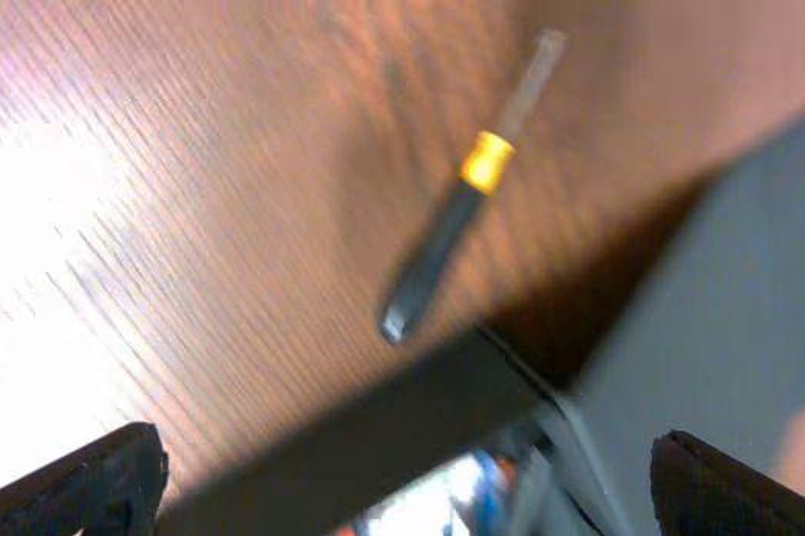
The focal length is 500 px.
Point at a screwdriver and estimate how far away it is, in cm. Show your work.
Pixel: (456, 229)
Opposite edges: (386, 337), (560, 32)
Size in the image = √((560 − 386)² + (337 − 32)²) = 351 px
Physical size ≈ 15.2 cm
Depth = focal length × physical size ÷ size in the image = 500 × 15.2 ÷ 351 = 21.7 cm
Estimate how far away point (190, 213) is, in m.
0.197
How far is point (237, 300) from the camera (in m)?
0.213
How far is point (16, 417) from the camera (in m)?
0.203
